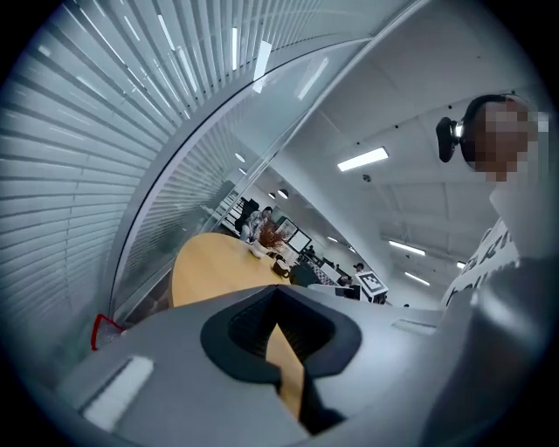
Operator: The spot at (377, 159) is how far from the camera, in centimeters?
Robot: 177.8 centimeters
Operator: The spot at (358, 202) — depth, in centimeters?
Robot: 460.8 centimeters
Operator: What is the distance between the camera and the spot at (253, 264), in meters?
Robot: 0.683 meters
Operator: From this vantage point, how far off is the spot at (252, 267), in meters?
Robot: 0.635 meters
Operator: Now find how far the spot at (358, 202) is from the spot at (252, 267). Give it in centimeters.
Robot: 523.8 centimeters
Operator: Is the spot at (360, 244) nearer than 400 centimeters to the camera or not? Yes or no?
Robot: no
